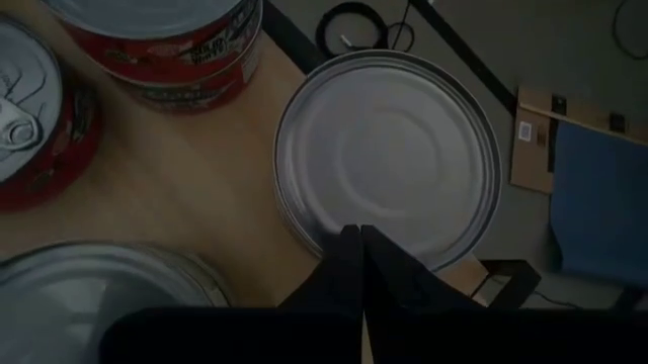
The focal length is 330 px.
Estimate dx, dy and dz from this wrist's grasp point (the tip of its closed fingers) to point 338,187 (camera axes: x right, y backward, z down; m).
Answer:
(-0.006, -0.015, -0.017)

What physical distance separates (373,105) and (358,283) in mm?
82

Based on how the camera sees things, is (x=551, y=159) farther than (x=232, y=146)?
Yes

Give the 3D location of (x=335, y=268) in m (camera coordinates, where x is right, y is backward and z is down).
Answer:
(0.002, -0.073, 0.019)

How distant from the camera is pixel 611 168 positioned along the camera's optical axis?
1190 millimetres

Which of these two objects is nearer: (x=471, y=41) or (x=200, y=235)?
(x=200, y=235)

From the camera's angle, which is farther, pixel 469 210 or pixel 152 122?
pixel 152 122

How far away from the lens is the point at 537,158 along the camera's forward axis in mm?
1262

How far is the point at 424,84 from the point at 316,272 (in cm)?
9.6

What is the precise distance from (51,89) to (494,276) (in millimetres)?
229

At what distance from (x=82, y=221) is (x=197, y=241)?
5.5 centimetres

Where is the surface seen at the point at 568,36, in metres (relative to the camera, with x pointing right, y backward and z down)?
(1.031, -1.380, -0.624)

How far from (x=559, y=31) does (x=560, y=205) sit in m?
0.771

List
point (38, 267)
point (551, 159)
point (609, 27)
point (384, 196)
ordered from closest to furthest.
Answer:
1. point (38, 267)
2. point (384, 196)
3. point (551, 159)
4. point (609, 27)

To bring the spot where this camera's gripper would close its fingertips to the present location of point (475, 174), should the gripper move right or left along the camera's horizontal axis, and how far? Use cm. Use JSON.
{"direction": "right", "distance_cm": 4.9}

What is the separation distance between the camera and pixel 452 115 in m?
0.134

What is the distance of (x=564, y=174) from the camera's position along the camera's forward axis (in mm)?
1202

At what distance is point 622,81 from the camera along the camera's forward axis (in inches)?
53.83

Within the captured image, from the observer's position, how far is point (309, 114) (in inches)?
4.97

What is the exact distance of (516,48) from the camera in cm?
134.6

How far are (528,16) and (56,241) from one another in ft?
5.693

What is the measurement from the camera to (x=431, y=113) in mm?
133

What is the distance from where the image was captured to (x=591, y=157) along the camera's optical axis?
3.981 feet

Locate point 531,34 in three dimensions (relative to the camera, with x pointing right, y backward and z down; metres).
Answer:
(0.861, -1.363, -0.625)

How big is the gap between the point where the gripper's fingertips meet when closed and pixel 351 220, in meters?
0.014

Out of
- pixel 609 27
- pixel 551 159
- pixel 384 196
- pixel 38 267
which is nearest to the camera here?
pixel 38 267

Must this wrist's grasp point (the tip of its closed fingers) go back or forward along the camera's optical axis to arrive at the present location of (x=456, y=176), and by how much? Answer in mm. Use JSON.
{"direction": "forward", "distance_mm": 22}
